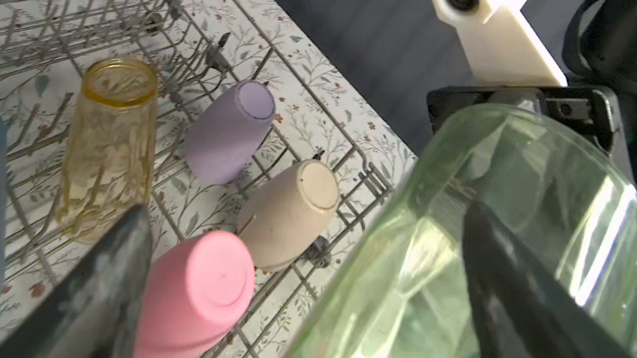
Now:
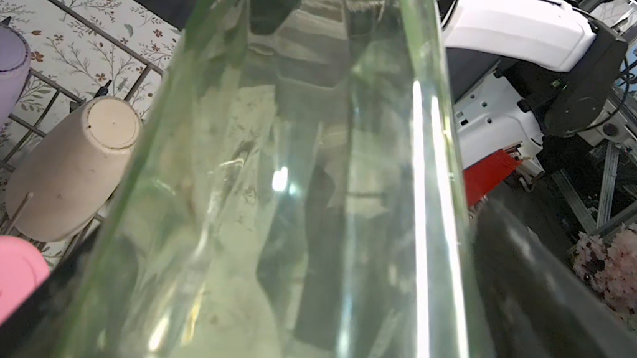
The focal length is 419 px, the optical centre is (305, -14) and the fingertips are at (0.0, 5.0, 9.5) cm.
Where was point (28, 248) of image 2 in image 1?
[246, 254]
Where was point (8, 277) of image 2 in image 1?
[231, 267]
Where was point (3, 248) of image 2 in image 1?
[231, 242]
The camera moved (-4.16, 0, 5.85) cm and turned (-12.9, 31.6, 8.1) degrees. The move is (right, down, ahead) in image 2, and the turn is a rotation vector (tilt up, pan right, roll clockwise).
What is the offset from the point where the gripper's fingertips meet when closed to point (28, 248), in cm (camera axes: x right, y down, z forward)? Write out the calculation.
In image 1: (246, 254)
Lens distortion: small, but non-square pixels can throw off triangulation
Estimated depth ≈ 25.3 cm
Right of the camera ≈ -16.8 cm
Down from the camera ≈ 14.9 cm
Offset = (right, down, depth) − fingertips = (-16.8, 14.9, 25.3) − (0.0, 5.0, 9.5) = (-16.8, 9.9, 15.8) cm
Is that point where the fingertips would close? no
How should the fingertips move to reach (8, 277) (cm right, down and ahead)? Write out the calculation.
In image 1: (231, 267)
Lens distortion: small
Without the rotation = (231, 267) rotated by (12.9, -31.6, -8.1) degrees = (12, 221)
Disparity in y = 221 − 277 = -56 px
Pixels from centre = 221 − (-14) = 235 px
Depth = (focal length × move down − pixels from centre × move ahead) / disparity = (419 × 0 − 235 × 5.85) / (-56) = (0 − 1374.75) / (-56) = -1374.75 / (-56) = 24.5 cm
Right of the camera ≈ -17.5 cm
Down from the camera ≈ 16.0 cm
Offset = (right, down, depth) − fingertips = (-17.5, 16.0, 24.5) − (0.0, 5.0, 9.5) = (-17.5, 11.0, 15.0) cm
Is that point where the fingertips would close? no
